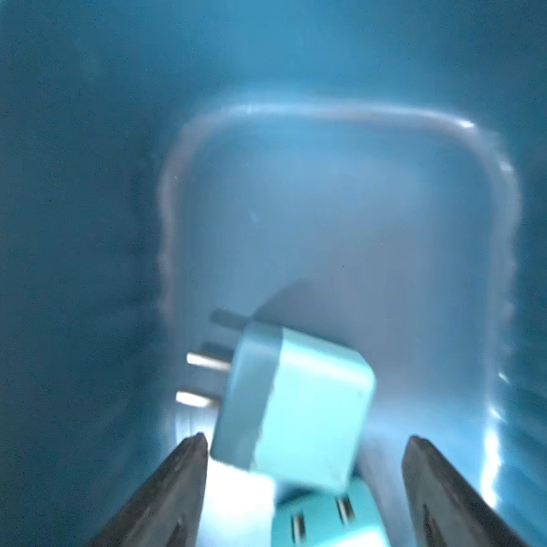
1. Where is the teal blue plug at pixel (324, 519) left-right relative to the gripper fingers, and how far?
0.7 cm right
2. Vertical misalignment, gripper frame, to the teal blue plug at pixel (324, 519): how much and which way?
3.5 cm down
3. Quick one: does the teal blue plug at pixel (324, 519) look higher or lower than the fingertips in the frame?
lower
